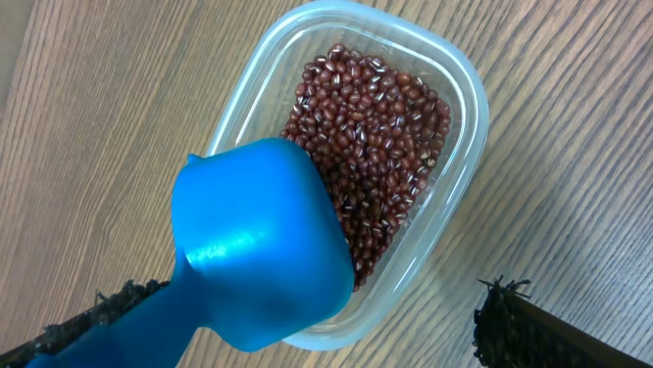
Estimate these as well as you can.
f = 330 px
### How long would a straight line from the surface at column 85, row 255 to the surface at column 588, row 155 be (cm)?
39.1

### How far would I have to move to get from the surface at column 157, row 261 to the surface at column 333, row 30 in a straight line (cm)?
23.0

### Judging by depth only, is the surface at column 157, row 261 nearer to the viewer than the surface at column 409, row 256? (Y/N)
N.

